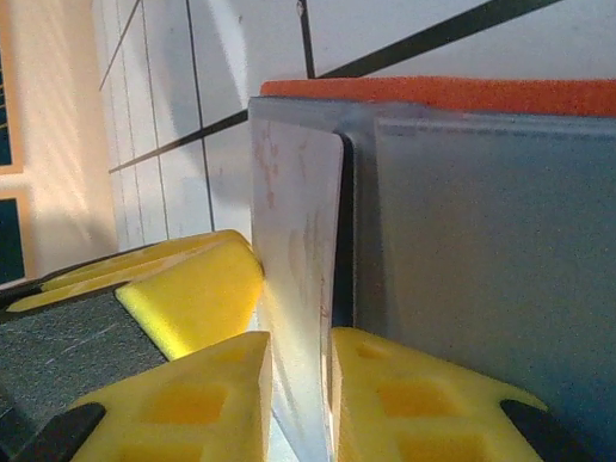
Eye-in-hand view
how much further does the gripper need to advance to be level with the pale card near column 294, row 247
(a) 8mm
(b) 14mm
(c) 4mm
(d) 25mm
(d)
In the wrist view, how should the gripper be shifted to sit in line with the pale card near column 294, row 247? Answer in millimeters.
Left: 1mm, up: 8mm.
